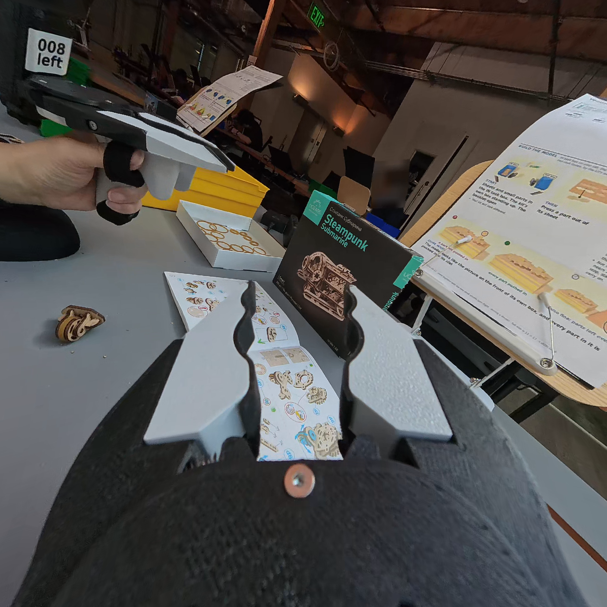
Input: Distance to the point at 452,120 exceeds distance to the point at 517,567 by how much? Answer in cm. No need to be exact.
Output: 408
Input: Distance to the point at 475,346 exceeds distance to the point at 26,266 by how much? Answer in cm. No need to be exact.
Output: 95
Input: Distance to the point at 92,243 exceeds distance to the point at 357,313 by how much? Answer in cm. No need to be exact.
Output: 21
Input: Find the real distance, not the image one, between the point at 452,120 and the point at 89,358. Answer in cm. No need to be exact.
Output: 557
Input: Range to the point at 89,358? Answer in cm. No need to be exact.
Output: 20
